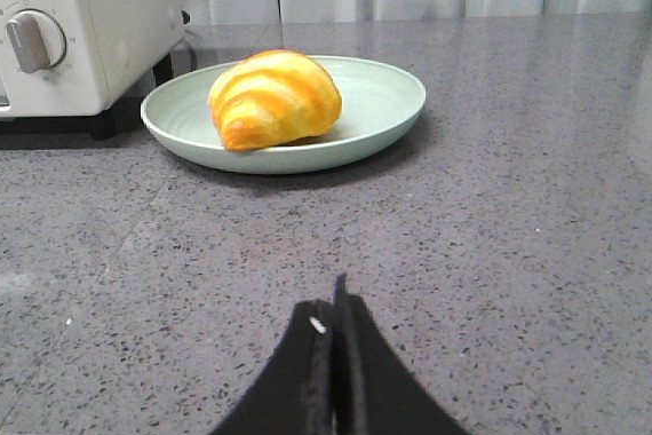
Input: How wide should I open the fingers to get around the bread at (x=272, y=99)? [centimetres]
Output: 8
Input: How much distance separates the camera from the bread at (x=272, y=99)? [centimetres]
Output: 32
